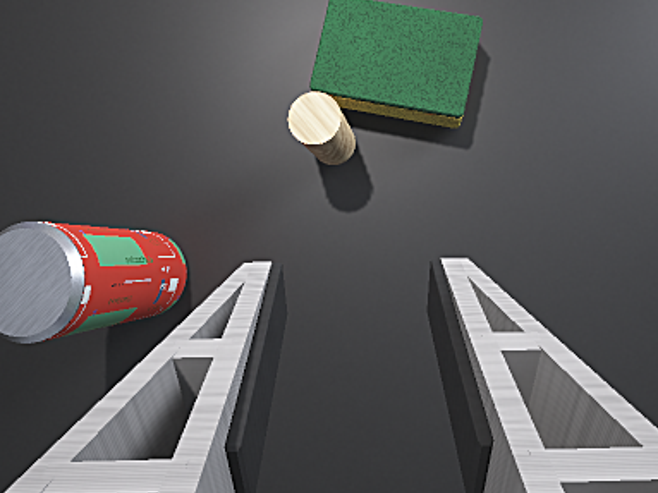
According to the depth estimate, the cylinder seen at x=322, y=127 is thirty centimetres from the camera.
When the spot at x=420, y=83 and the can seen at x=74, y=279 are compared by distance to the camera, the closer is the can seen at x=74, y=279.
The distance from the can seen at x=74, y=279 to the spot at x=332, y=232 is seventeen centimetres.
